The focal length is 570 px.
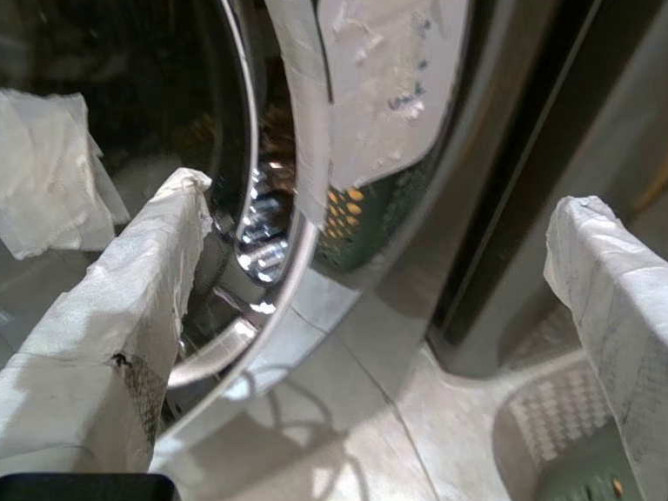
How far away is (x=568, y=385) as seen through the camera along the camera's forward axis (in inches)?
27.52

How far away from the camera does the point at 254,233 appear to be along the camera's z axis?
24.1cm

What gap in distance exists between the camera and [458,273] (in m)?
0.441

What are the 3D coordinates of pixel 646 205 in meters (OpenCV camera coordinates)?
(0.205, -0.030, 0.374)

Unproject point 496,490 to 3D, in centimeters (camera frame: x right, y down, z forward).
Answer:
(18.0, 26.8, 64.5)

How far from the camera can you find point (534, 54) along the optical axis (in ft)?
0.678

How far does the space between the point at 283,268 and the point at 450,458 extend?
50.8 centimetres

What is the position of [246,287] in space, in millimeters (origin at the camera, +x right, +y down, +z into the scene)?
(-40, 16, 255)

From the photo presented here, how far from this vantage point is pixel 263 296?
0.829ft

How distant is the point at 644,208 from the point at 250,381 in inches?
10.93

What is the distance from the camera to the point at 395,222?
25.5 centimetres

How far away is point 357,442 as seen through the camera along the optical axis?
2.206 feet

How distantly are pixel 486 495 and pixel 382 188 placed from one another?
53.9 cm

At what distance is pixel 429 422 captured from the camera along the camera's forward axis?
68.4cm

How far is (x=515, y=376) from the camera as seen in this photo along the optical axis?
70.8 centimetres

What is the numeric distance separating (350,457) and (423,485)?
3.40 inches
